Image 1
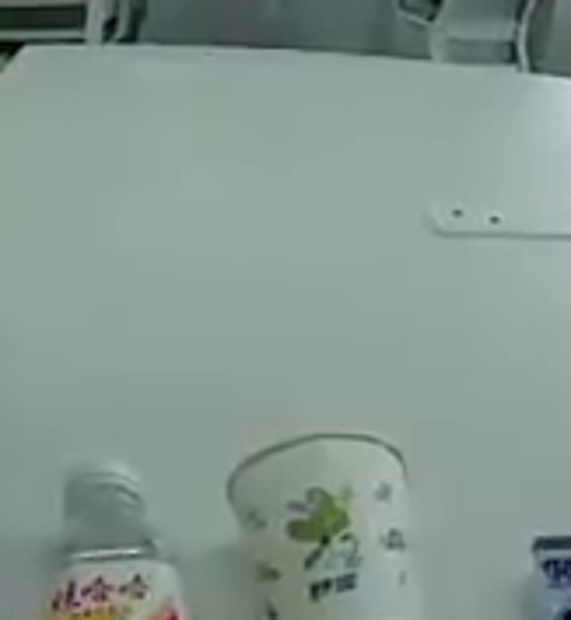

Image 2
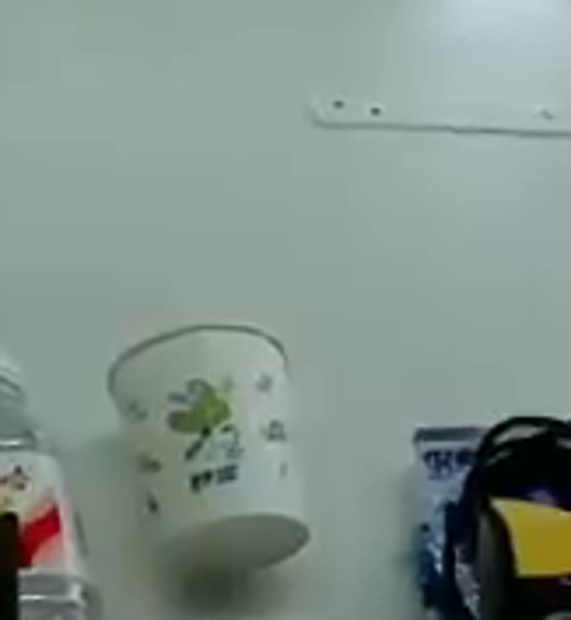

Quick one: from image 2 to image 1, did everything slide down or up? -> down
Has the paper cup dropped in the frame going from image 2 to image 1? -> yes
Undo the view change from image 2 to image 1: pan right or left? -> right
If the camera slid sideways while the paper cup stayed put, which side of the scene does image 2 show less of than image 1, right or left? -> left
